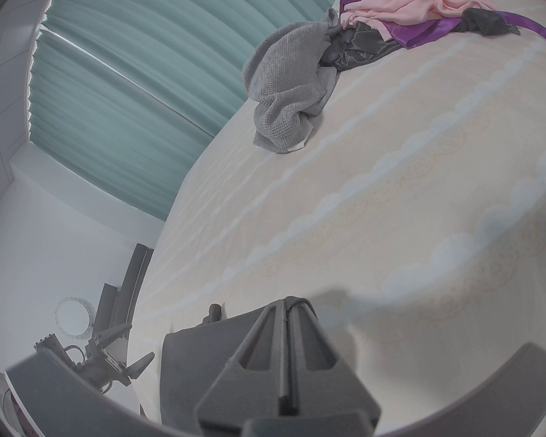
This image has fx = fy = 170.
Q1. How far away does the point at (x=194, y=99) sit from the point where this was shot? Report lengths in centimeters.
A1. Looks like 119.7 cm.

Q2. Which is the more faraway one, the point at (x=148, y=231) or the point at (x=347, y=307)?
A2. It would be the point at (x=148, y=231).

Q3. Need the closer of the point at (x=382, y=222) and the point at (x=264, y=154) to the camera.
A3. It's the point at (x=382, y=222).

